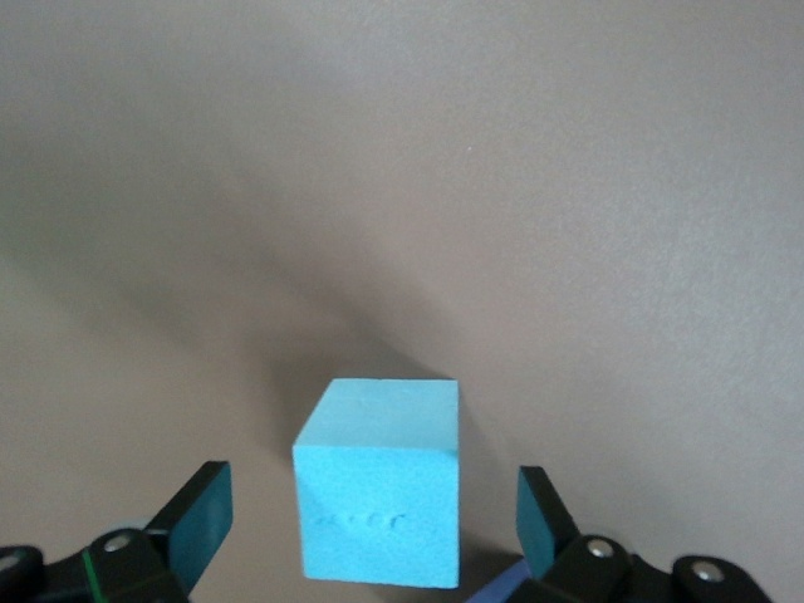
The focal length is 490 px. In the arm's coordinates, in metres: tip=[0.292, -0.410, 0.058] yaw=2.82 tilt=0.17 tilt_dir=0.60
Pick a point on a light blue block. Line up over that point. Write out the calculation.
Light blue block: pixel (381, 480)
Where the gripper would land: (378, 481)
Offset right in the picture ≈ 0.001 m
Offset up in the picture ≈ 0.000 m
Picture right, in the arm's axes = (cos(yaw), sin(yaw)) = (cos(2.82), sin(2.82)) = (-0.949, 0.316)
Picture up, in the arm's axes = (-sin(yaw), cos(yaw)) = (-0.316, -0.949)
Move = offset right · picture right + offset up · picture up = 0.001 · (-0.949, 0.316) + 0.000 · (-0.316, -0.949) = (-0.001, 0.000) m
Target = tip + move = (0.292, -0.410) + (-0.001, 0.000) = (0.291, -0.410) m
Length of the move = √((-0.001)² + 0.000²) = 0.001 m
Already lined up (within 0.02 m)? 0.001 < 0.02, so yes
